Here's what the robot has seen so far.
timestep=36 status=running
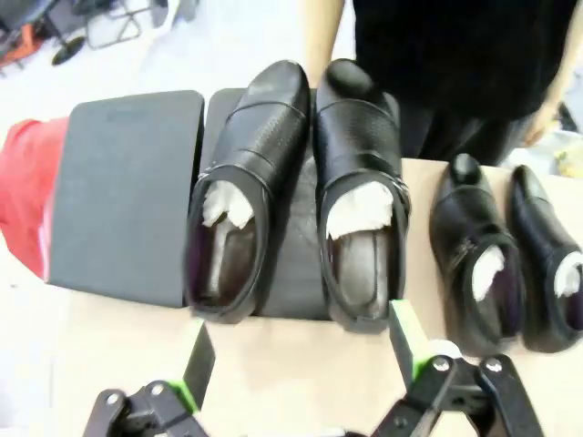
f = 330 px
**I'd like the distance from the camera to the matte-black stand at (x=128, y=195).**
Looks like 0.350 m.

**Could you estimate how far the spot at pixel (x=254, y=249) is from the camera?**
I'd estimate 0.257 m.

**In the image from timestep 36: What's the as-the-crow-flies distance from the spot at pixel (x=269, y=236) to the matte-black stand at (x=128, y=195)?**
It's about 0.199 m.

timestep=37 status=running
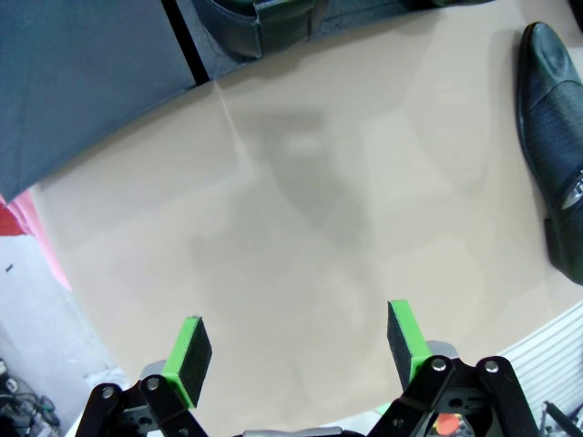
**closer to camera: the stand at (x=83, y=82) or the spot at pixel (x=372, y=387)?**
That would be the stand at (x=83, y=82).

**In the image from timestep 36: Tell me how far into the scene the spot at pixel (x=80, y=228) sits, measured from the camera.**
It's about 0.352 m away.

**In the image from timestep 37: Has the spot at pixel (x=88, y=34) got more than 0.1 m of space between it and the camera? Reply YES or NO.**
YES

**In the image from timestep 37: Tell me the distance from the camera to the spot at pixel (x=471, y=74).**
I'd say 0.253 m.

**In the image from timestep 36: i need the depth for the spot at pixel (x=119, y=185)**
0.352 m from the camera.

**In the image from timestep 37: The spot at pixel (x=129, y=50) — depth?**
Its depth is about 0.184 m.

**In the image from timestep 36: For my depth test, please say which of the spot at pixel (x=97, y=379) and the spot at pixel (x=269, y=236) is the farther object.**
The spot at pixel (x=97, y=379), I'd say.

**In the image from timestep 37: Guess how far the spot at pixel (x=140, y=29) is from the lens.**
It's about 0.178 m away.

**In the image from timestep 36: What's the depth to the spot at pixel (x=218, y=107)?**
Looks like 0.348 m.

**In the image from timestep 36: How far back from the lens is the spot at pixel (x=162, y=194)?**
The camera is 0.346 m from the spot at pixel (x=162, y=194).

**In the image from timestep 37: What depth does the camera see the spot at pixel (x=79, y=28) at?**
Approximately 0.169 m.

